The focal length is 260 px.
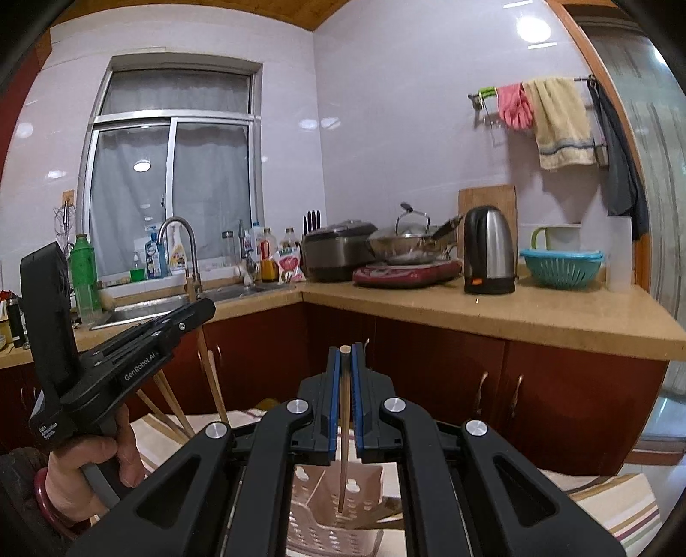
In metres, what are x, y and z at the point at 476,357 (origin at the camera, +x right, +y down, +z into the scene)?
(0.272, 0.140, 0.481)

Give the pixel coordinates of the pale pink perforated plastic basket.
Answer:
(325, 514)

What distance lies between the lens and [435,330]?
21.84 inches

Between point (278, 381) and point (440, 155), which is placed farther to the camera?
point (440, 155)

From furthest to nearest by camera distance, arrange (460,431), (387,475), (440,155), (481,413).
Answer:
(440,155), (481,413), (387,475), (460,431)

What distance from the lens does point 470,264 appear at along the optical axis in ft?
2.02

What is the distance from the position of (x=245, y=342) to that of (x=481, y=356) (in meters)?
0.71

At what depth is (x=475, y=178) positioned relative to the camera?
0.92 meters

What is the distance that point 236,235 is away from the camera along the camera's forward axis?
1.37 meters

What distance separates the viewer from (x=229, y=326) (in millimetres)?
793

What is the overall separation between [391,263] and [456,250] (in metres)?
0.31

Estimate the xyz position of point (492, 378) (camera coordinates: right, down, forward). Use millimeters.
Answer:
(304, 184, 455)

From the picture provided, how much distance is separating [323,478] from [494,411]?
1.403ft

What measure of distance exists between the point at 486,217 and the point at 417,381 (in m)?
0.45

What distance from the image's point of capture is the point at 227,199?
146.7 centimetres

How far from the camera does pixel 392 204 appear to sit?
1284 mm

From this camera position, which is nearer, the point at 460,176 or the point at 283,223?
the point at 460,176

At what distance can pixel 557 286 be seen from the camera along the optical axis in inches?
22.49
